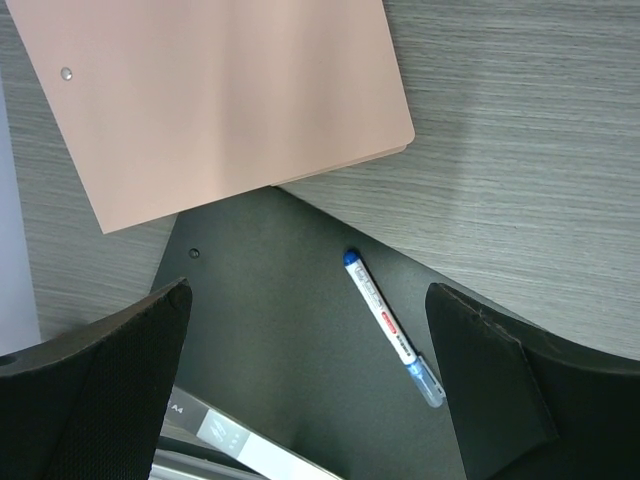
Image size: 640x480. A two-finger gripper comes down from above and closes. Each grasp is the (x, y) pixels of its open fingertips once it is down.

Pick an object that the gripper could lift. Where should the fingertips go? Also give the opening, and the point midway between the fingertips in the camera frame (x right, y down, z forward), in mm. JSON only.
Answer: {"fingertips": [[375, 340], [415, 322]], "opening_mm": 33, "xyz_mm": [54, 66, 288]}

